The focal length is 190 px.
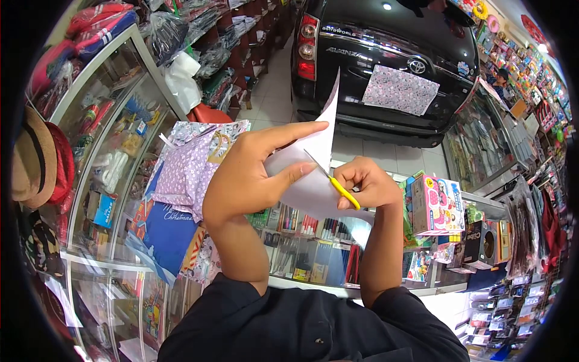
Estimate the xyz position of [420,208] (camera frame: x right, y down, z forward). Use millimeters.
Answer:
(281, 69, 349)

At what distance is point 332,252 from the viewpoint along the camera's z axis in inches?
24.37

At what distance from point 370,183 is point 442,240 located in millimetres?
368

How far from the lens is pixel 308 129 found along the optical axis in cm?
19.1

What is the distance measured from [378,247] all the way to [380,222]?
5.1 cm

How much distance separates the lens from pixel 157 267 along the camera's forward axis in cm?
37.1

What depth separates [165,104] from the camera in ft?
2.141

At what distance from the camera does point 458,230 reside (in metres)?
0.296

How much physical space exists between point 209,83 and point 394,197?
1621 millimetres

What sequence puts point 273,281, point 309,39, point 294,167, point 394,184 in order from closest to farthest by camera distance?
point 294,167, point 394,184, point 273,281, point 309,39

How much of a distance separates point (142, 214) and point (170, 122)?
0.690m

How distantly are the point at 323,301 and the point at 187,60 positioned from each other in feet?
3.437

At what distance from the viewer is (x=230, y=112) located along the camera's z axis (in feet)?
5.206

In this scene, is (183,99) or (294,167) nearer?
(294,167)

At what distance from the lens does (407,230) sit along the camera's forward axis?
14.83 inches

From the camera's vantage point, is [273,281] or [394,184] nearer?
[394,184]

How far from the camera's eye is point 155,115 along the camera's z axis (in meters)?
0.623

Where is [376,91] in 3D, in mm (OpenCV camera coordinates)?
(504, -547, 1001)

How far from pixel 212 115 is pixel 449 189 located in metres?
1.173

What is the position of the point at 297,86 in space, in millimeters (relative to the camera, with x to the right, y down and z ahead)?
(8, -654, 1218)

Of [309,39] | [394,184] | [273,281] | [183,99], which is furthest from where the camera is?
[309,39]

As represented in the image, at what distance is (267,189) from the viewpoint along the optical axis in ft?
0.624
